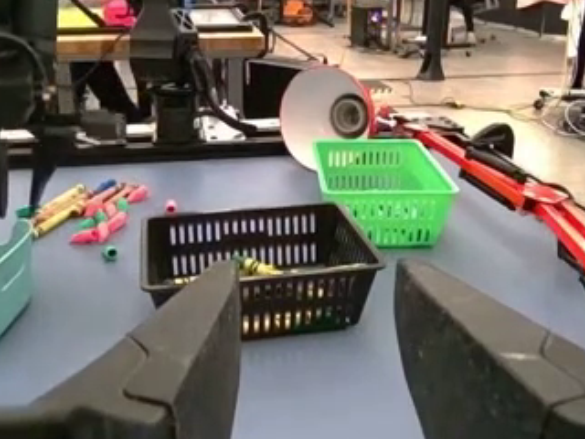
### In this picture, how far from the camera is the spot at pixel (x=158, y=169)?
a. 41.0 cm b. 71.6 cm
b

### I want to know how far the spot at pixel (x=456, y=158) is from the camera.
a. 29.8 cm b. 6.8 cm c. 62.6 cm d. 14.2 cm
c

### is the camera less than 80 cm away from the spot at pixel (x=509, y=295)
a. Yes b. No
a

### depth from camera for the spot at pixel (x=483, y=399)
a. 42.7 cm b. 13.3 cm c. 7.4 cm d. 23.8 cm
c

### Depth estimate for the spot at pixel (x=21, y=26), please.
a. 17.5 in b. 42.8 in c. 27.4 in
a

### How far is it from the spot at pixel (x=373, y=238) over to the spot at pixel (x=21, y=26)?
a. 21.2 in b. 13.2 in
b

